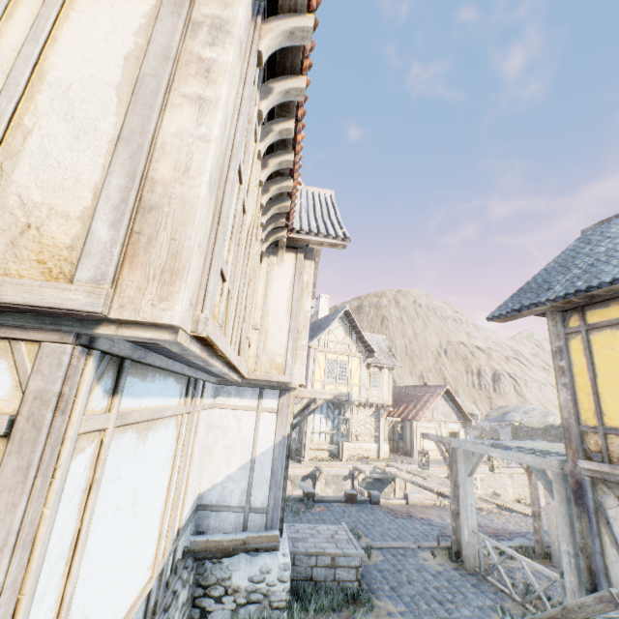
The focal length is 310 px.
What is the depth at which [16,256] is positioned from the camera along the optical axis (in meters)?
1.54

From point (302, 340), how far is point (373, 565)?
19.6 ft

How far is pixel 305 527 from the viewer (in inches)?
297

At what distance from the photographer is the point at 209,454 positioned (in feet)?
19.7

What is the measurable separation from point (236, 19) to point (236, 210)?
4.21 feet

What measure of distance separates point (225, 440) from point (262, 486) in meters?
1.12

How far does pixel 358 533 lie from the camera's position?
9.02m

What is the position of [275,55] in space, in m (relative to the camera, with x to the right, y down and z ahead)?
(-0.35, -2.57, 3.13)

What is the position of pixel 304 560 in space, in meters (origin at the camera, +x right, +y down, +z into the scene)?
(-0.11, 5.10, 6.29)

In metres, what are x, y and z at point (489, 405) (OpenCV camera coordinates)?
(36.26, 19.35, 62.22)

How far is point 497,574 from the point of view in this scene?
7586 mm

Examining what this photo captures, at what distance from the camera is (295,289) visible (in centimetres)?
650

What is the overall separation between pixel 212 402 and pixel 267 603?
3.51 meters

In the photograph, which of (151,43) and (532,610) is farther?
(532,610)

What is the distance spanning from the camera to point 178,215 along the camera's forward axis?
5.63ft

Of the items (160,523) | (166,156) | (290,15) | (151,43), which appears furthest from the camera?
(160,523)

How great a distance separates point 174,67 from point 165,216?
3.53 ft

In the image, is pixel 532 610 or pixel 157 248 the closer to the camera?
pixel 157 248

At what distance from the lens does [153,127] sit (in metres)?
1.80

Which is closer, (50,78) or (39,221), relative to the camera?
(39,221)

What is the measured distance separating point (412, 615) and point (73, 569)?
22.0 ft

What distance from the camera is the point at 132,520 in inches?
106

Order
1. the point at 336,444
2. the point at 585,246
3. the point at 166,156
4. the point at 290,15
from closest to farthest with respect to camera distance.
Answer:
the point at 166,156, the point at 290,15, the point at 585,246, the point at 336,444
